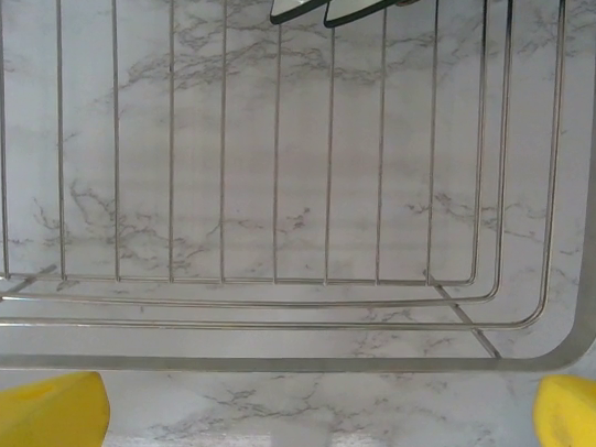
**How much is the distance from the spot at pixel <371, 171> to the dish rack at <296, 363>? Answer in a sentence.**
They're about 143 millimeters apart.

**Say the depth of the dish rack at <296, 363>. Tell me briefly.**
Depth: 172 millimeters.

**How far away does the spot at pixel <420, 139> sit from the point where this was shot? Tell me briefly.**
Depth: 272 millimeters.

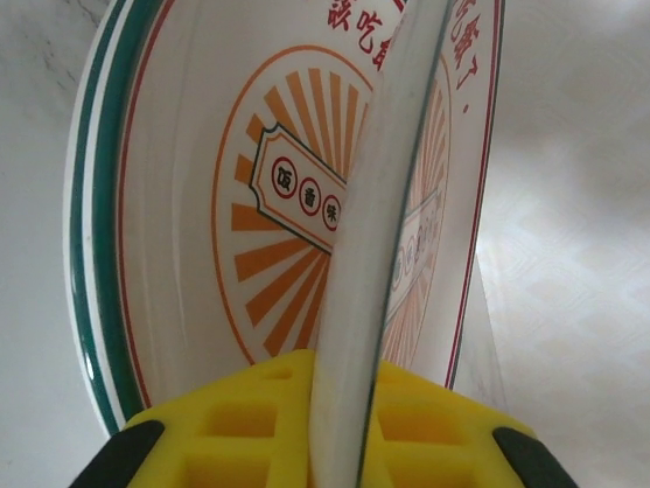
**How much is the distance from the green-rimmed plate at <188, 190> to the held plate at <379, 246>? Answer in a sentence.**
They're about 63 millimeters apart.

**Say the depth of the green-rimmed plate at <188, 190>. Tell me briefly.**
Depth: 104 millimeters.

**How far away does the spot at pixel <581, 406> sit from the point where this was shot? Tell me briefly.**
Depth: 414 millimeters.

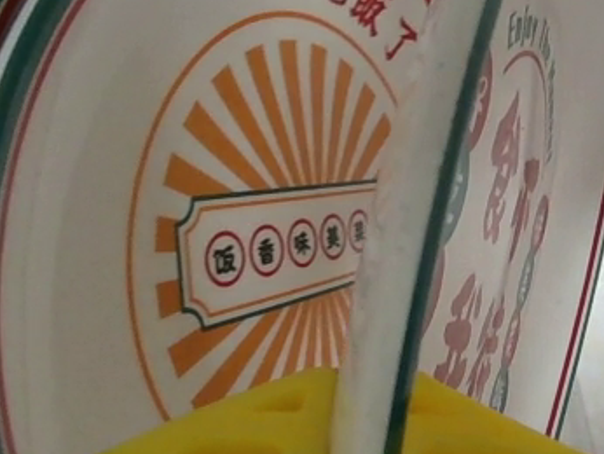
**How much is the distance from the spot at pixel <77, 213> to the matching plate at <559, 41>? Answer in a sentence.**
They're about 102 millimeters apart.

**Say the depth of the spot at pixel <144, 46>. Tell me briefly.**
Depth: 119 millimeters.

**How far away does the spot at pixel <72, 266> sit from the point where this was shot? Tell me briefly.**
Depth: 110 millimeters.

